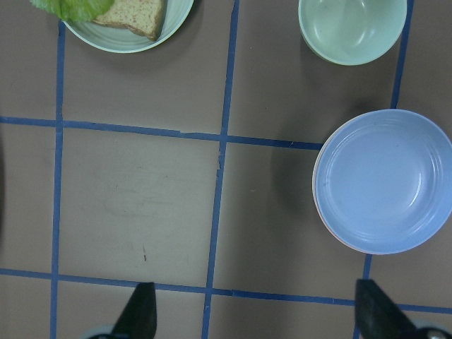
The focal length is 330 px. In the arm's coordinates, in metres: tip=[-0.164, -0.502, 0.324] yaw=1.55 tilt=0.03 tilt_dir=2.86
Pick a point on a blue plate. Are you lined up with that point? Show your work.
Blue plate: pixel (382, 178)
Spot straight below the gripper: (236, 189)
Offset right in the picture ≈ 0.218 m
Offset up in the picture ≈ 0.013 m
Picture right, in the arm's axes = (cos(yaw), sin(yaw)) = (cos(1.55), sin(1.55)) = (0.021, 1.000)
Picture up, in the arm's axes = (-sin(yaw), cos(yaw)) = (-1.000, 0.021)
Move = offset right × picture right + offset up × picture up = 0.218 × (0.021, 1.000) + 0.013 × (-1.000, 0.021) = (-0.008, 0.218) m
Target = tip + move = (-0.164, -0.502) + (-0.008, 0.218) = (-0.172, -0.284) m
Length of the move = √((-0.008)² + 0.218²) = 0.218 m
Lined up (within 0.02 m)? 0.218 ≥ 0.02, so no
